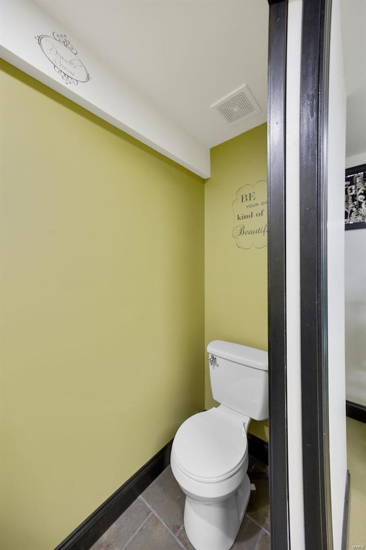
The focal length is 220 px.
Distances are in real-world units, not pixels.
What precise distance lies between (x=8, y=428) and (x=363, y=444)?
2.23 metres

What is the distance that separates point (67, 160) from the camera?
979 mm

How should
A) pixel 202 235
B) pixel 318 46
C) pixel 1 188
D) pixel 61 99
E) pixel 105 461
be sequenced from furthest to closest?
1. pixel 202 235
2. pixel 105 461
3. pixel 61 99
4. pixel 1 188
5. pixel 318 46

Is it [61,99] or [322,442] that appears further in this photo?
[61,99]

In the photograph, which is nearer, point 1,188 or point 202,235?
point 1,188

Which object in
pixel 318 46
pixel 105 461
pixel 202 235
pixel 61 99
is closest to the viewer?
pixel 318 46

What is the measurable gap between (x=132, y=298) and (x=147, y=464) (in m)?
1.04

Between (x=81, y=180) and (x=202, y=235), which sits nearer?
(x=81, y=180)

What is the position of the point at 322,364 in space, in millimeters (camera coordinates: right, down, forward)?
(305, 195, 474)

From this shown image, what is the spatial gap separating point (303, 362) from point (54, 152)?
3.87ft

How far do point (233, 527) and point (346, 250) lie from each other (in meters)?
2.06

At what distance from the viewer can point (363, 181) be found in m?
1.75

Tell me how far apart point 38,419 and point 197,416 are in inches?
33.9

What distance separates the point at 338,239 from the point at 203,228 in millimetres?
1086

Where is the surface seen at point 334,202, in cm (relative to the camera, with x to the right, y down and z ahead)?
(47, -23, 68)

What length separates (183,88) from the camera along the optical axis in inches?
45.8

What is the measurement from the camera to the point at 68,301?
99 cm

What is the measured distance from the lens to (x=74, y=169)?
1.00 m

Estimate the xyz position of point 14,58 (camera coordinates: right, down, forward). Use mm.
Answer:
(-606, -779, 782)

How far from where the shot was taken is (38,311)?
0.90 metres

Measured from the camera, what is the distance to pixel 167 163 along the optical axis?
57.5 inches

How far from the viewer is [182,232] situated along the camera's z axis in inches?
62.0

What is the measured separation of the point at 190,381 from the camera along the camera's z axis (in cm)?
167
